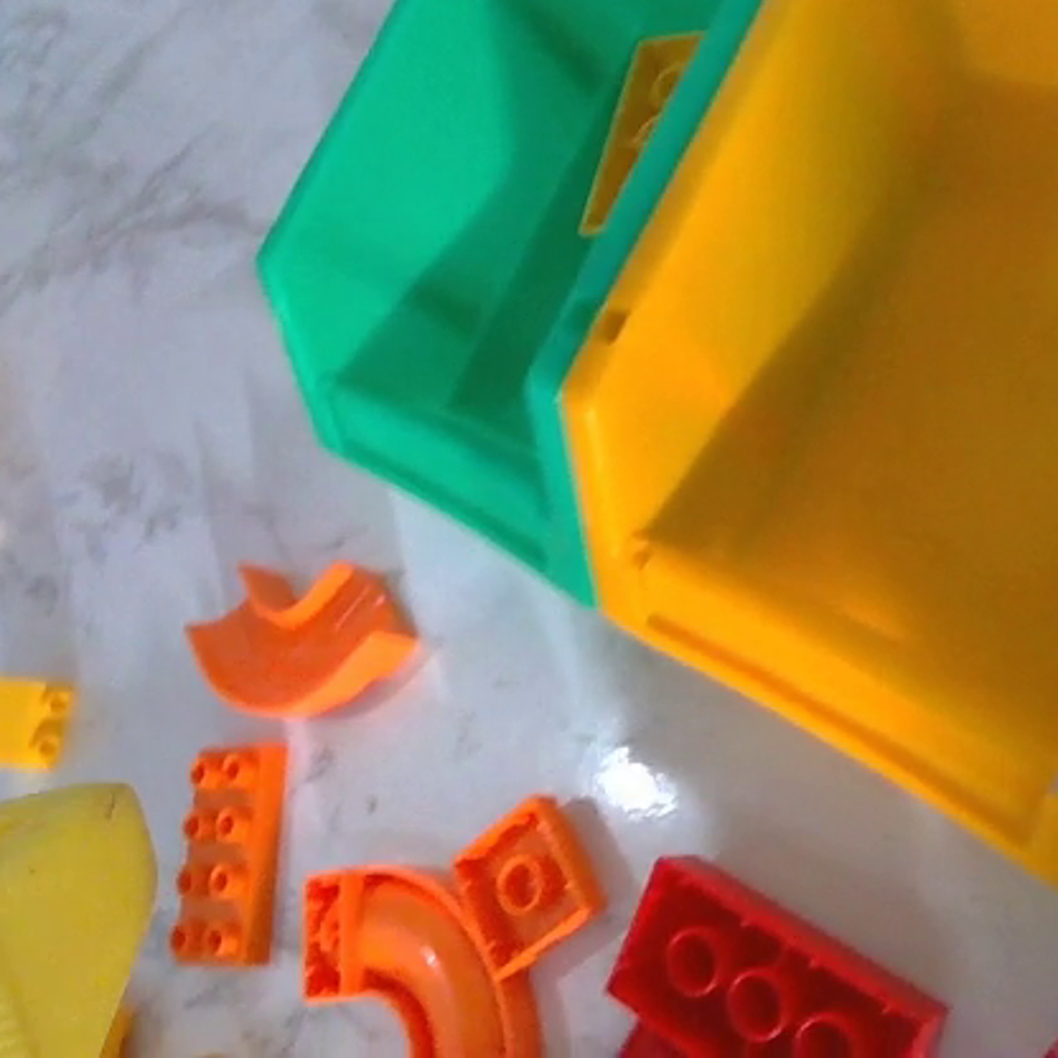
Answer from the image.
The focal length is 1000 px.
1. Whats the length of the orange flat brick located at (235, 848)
63mm
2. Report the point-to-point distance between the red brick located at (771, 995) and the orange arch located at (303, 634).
179mm
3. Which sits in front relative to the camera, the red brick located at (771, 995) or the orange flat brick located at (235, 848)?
the red brick
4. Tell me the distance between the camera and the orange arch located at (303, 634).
312mm
